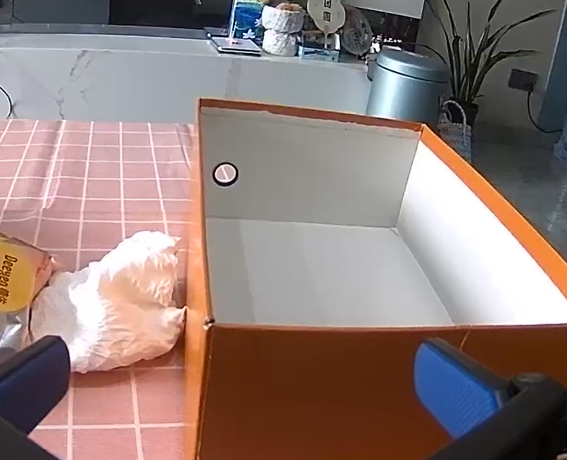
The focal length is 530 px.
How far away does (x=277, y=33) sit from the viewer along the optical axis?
174.9 cm

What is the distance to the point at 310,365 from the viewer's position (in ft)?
0.72

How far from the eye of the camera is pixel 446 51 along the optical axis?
207.6 cm

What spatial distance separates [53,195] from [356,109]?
1489 millimetres

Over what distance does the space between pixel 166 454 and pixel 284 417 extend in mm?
85

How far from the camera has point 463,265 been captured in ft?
1.35

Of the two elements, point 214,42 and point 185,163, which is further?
point 214,42

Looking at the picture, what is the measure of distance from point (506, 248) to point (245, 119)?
0.796ft

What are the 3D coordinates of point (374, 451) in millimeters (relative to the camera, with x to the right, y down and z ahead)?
(48, 114, 260)

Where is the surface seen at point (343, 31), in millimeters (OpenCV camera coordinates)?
(226, -719, 1865)

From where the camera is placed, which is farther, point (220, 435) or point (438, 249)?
point (438, 249)

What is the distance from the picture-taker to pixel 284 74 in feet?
5.65

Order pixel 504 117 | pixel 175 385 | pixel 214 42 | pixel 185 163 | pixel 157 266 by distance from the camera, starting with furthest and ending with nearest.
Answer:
pixel 504 117 → pixel 214 42 → pixel 185 163 → pixel 157 266 → pixel 175 385

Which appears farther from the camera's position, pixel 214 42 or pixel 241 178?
pixel 214 42

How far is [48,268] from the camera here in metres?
0.35

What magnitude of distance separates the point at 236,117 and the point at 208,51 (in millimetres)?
1318

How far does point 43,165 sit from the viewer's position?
1.818ft

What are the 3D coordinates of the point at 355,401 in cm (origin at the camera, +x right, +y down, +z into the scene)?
(3.4, 7.8, 23.7)

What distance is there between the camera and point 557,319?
0.964 feet

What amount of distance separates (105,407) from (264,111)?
0.923ft

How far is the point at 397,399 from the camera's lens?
0.792 feet

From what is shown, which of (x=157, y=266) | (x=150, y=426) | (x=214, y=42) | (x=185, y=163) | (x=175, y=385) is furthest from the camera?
(x=214, y=42)

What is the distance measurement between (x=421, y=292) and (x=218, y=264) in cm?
17.6
